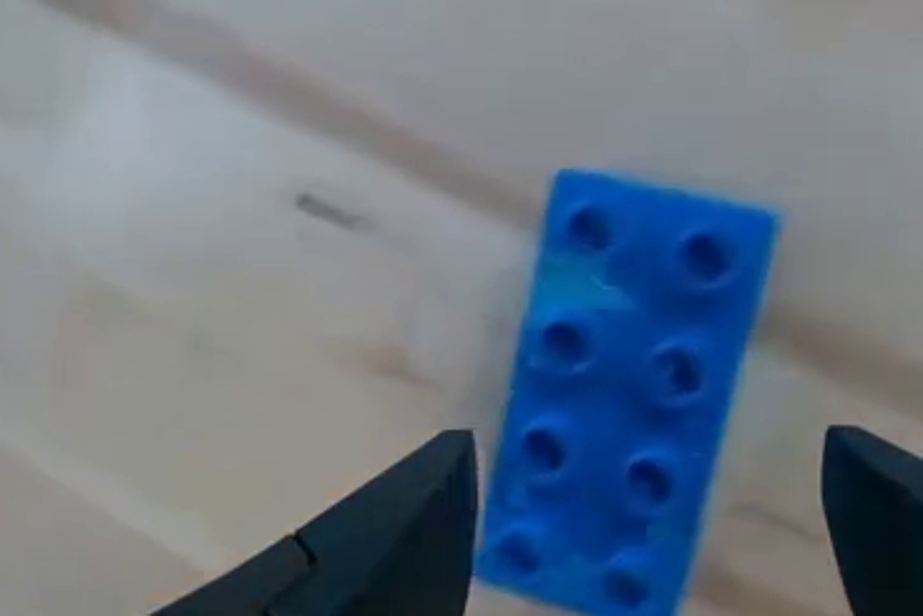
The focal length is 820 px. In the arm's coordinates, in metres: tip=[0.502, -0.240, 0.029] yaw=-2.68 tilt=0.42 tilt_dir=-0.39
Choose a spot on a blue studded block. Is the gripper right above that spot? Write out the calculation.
Blue studded block: pixel (624, 401)
Spot straight below the gripper: (669, 449)
Gap right in the picture ~ -0.007 m
Gap up in the picture ~ 0.007 m
Picture right, in the arm's axes = (cos(yaw), sin(yaw)) = (cos(-2.68), sin(-2.68)) = (-0.895, -0.445)
Picture up, in the arm's axes = (-sin(yaw), cos(yaw)) = (0.445, -0.895)
Move = gap right * picture right + gap up * picture up = -0.007 * (-0.895, -0.445) + 0.007 * (0.445, -0.895) = (0.009, -0.003) m
New position = tip + move = (0.502, -0.240) + (0.009, -0.003) = (0.511, -0.243) m
Distance to move = sqrt(0.009**2 + (-0.003)**2) = 0.009 m
Lined up (within 0.02 m)? 0.009 < 0.02, so yes
